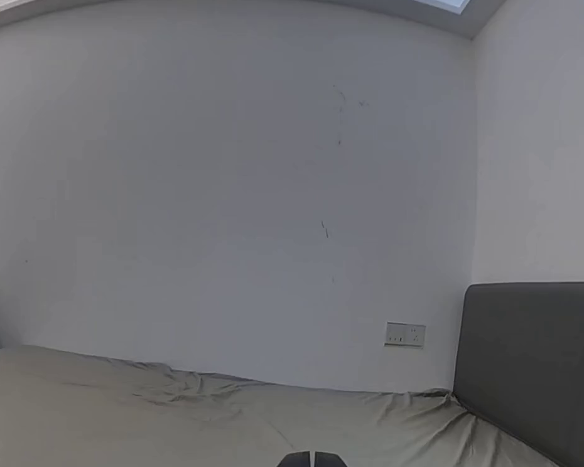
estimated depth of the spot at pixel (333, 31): 64 in.
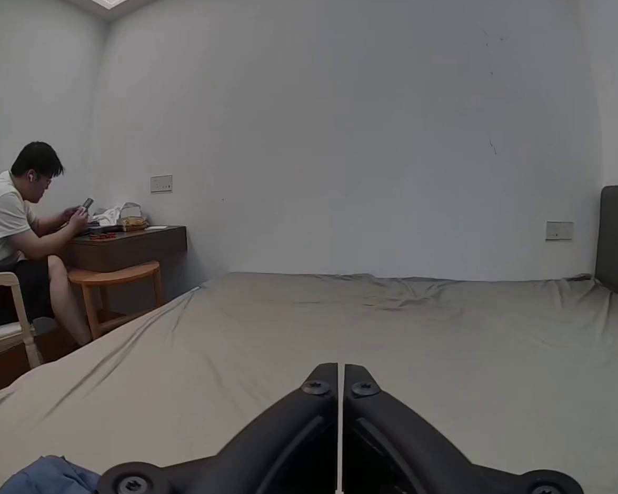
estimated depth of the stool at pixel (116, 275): 43 in.
